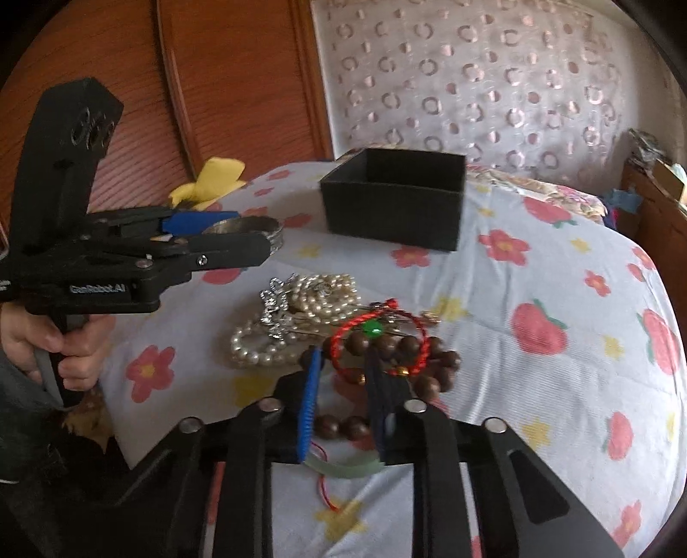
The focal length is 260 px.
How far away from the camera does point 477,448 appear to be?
0.061 m

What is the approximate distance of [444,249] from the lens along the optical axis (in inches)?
8.50

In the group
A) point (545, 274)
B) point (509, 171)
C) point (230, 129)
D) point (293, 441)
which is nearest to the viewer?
point (293, 441)

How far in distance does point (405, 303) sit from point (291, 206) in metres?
0.218

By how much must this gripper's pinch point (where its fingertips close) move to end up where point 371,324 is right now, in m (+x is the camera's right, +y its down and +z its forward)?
(0.016, -0.016, 0.023)

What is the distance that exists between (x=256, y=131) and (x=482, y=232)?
1020mm

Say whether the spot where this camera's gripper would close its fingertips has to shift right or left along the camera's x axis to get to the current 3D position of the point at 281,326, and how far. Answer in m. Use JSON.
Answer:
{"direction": "left", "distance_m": 0.039}

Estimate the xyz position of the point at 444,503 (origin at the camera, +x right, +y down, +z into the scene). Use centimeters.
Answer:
(2.2, 4.6, 4.0)

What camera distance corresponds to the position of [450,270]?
0.203 meters

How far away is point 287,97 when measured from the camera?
37.69 inches

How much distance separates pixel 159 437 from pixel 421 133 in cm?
221.5

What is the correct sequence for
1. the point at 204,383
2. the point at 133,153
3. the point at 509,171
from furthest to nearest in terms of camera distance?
the point at 509,171, the point at 133,153, the point at 204,383

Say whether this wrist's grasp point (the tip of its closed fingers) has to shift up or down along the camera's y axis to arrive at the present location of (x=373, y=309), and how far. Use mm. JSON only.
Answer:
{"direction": "up", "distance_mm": 24}

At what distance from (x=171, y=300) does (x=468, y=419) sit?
0.265m

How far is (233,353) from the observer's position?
160 millimetres

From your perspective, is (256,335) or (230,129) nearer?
(256,335)

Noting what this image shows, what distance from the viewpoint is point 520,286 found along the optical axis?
0.178 metres

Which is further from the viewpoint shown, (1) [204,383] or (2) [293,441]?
(1) [204,383]

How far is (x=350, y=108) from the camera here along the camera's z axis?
1.857 meters

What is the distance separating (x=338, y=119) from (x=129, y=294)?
7.946 ft

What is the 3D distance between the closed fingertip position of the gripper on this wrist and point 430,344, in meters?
0.051

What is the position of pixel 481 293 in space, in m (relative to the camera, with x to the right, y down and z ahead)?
(0.105, 0.003, 0.180)

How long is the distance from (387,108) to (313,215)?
6.567 ft

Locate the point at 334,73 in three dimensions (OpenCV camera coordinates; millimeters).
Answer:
(-67, -1812, 1666)

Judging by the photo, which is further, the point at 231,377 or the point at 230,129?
the point at 230,129

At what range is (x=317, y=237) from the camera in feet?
0.865

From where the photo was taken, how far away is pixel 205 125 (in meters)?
0.697
